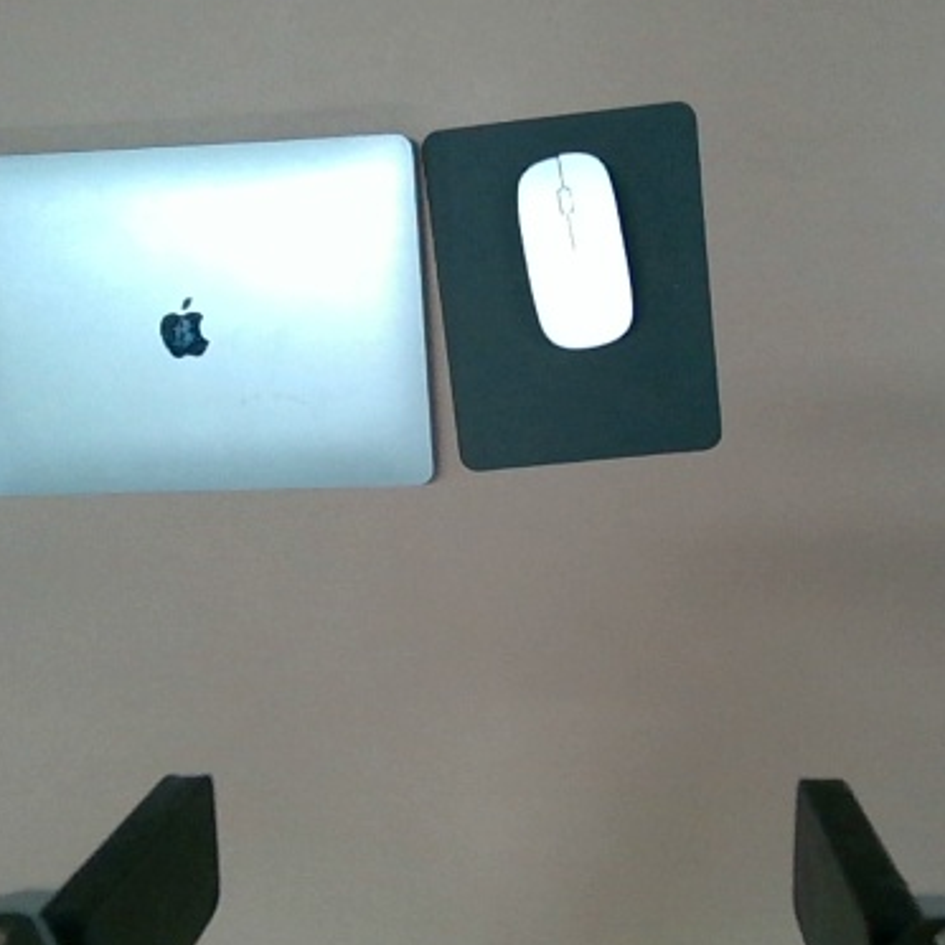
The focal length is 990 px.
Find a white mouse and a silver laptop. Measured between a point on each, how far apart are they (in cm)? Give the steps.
White mouse: pixel (567, 194), depth ≈ 57.8 cm
Silver laptop: pixel (184, 318), depth ≈ 61.0 cm
Offset in the image plane ≈ 24.8 cm
Depth offset = 61.0 − 57.8 = 3.2 cm
Distance = √(offset in the image plane² + depth offset²) = √(24.8² + 3.2²) = 25.0 cm
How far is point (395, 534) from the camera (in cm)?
63.3
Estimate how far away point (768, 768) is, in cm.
65.0
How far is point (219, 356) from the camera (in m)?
0.61
